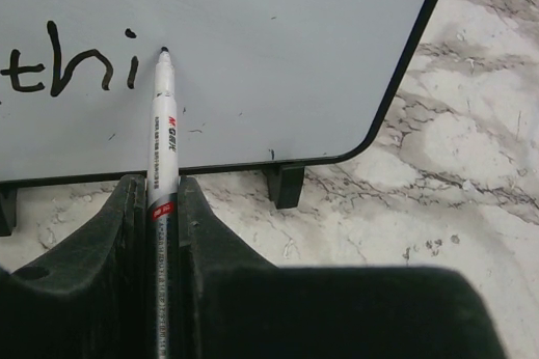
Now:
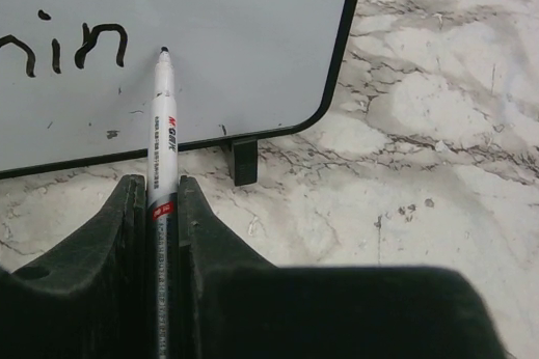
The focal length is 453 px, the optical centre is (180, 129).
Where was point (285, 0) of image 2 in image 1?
[352, 38]
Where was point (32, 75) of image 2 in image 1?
[106, 88]
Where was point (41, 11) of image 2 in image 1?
[128, 30]
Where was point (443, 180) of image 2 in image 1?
[469, 218]
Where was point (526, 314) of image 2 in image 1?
out of view
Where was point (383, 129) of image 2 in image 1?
[415, 164]
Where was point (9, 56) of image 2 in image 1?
[89, 69]
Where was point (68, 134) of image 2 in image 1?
[126, 146]
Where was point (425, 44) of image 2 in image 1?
[456, 86]
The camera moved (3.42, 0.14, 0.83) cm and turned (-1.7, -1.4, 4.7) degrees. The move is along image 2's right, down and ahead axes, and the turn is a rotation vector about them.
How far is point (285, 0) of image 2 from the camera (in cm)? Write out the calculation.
Same point in image 1: (352, 38)
Lens distortion: small
With the camera's turn undone = (352, 38) rotated by (1.7, 1.4, -4.7) degrees = (357, 8)
Shift in x = 357 − 285 = 72 px
Pixels from centre = 357 − 180 = 177 px
Depth = (focal length × move right − pixels from centre × move ahead) / shift = (453 × 3.42 − 177 × 0.83) / 72 = (1549.26 − 146.91) / 72 = 1402.35 / 72 = 19.5 cm
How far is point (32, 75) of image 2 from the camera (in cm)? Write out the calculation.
Same point in image 1: (106, 88)
Lens distortion: small
With the camera's turn undone = (106, 88) rotated by (1.7, 1.4, -4.7) degrees = (113, 80)
Shift in x = 113 − 32 = 81 px
Pixels from centre = 113 − 180 = -67 px
Depth = (focal length × move right − pixels from centre × move ahead) / shift = (453 × 3.42 − (-67) × 0.83) / 81 = (1549.26 − (-55.61)) / 81 = 1604.87 / 81 = 19.8 cm
